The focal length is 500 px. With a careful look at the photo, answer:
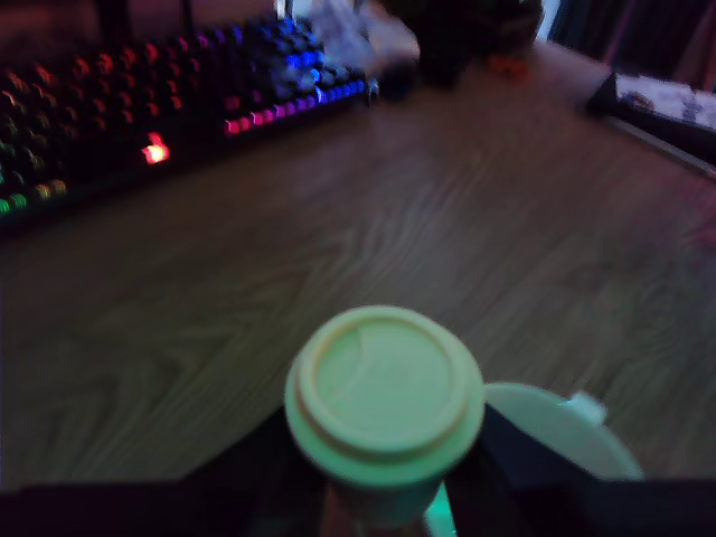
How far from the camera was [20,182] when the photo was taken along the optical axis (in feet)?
0.995

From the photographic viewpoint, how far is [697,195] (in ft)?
1.553

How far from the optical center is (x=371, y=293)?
1.074 ft

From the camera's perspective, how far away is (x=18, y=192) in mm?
301

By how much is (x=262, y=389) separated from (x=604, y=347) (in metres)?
0.216

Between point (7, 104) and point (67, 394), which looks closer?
point (67, 394)

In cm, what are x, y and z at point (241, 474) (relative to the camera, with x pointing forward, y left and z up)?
(7.9, 1.9, -3.2)

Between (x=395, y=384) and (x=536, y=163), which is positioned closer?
(x=395, y=384)

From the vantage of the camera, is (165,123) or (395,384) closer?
(395,384)

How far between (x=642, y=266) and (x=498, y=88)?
284mm

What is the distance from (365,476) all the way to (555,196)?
0.407 m

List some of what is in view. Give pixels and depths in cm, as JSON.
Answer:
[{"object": "pale cream coffee capsule", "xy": [384, 395], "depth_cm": 8.6}, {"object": "coffee cup", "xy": [559, 431], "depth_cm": 19.5}]

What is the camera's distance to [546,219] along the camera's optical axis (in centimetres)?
41.2

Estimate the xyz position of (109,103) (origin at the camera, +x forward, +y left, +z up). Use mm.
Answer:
(357, 177, 119)

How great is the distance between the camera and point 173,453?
0.782 feet

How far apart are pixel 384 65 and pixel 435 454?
0.481m

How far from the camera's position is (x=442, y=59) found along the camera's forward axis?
0.542 m

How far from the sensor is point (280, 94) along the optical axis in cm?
41.6
